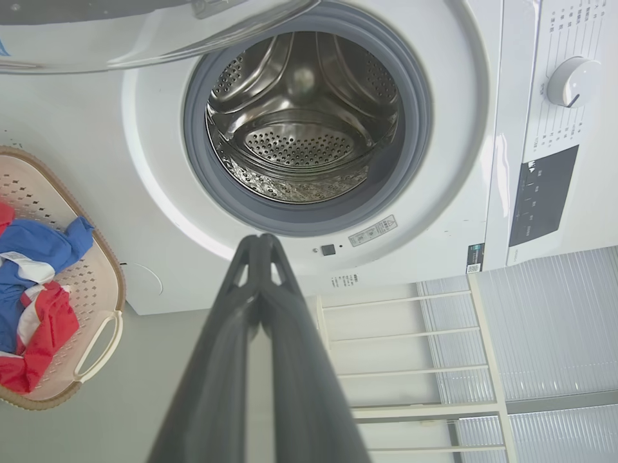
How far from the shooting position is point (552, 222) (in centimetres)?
54.2

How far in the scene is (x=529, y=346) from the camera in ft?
5.816

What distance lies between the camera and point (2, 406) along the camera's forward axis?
0.399 meters

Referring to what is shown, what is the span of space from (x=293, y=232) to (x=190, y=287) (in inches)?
9.59

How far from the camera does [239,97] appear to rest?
29.72 inches

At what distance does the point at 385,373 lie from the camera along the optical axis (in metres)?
1.828

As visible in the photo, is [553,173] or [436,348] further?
[436,348]

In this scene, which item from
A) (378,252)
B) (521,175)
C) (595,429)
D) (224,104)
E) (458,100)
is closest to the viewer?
(458,100)

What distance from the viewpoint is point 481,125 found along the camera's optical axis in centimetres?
42.2

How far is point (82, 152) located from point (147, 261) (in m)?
0.227

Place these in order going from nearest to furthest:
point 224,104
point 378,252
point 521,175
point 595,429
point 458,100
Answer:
point 458,100 < point 521,175 < point 378,252 < point 224,104 < point 595,429

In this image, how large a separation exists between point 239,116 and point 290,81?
15.5cm

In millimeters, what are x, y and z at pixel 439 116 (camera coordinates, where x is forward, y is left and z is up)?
(424, -168, 150)

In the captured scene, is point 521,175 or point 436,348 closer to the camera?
point 521,175

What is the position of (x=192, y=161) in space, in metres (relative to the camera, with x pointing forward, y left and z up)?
(0.459, 0.176, 0.106)

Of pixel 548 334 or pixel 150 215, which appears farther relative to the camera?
pixel 548 334

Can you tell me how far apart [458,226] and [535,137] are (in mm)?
157

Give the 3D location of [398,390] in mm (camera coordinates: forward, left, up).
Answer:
(1822, -490, -878)

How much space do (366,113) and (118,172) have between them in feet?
1.915

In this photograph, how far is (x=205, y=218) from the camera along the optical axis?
0.526 m

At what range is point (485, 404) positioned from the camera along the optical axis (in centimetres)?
163.8

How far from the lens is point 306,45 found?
692mm

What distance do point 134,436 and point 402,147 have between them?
775mm
